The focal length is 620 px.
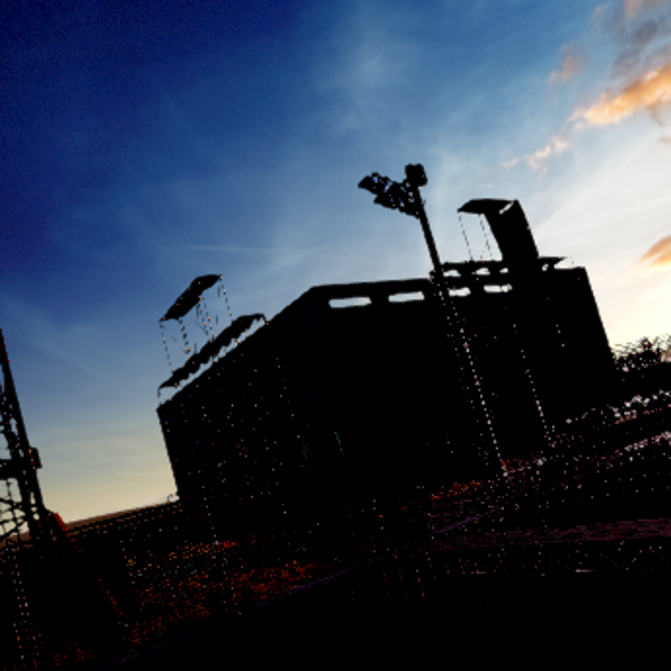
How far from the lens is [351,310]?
1523 inches

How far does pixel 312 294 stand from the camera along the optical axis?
32845 millimetres

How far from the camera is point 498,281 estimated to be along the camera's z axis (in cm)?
3806

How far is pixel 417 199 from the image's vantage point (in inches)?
837
